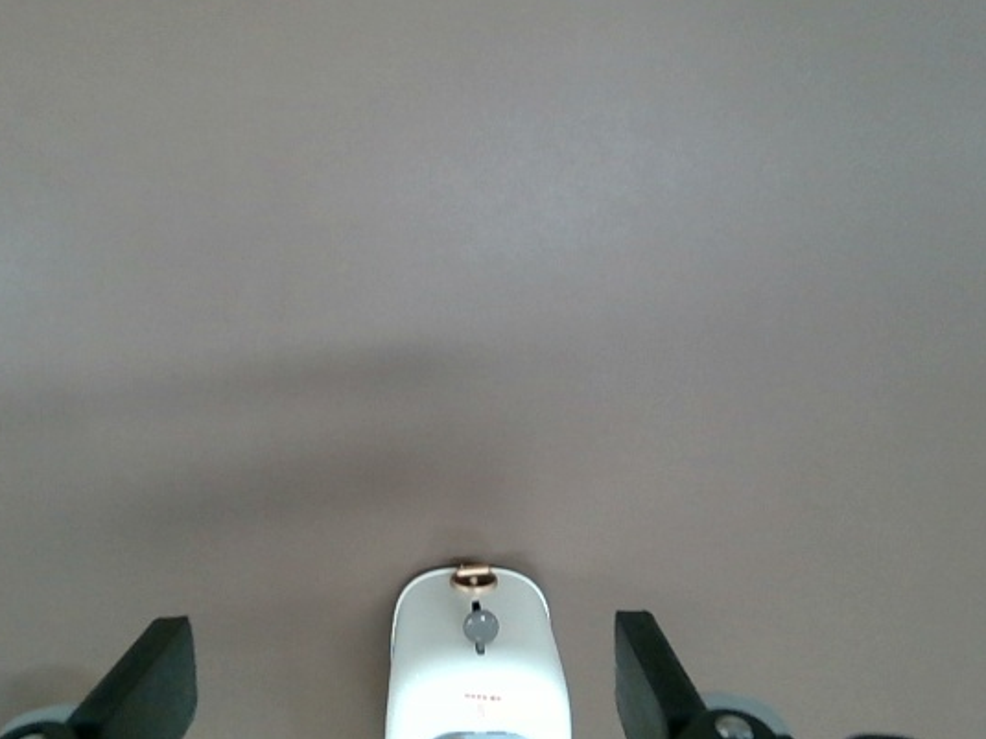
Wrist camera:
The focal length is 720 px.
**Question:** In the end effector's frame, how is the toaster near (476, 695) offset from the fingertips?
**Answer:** right by 3.0 centimetres / down by 20.2 centimetres / forward by 30.1 centimetres

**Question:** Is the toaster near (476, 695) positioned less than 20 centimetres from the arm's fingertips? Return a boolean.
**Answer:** false

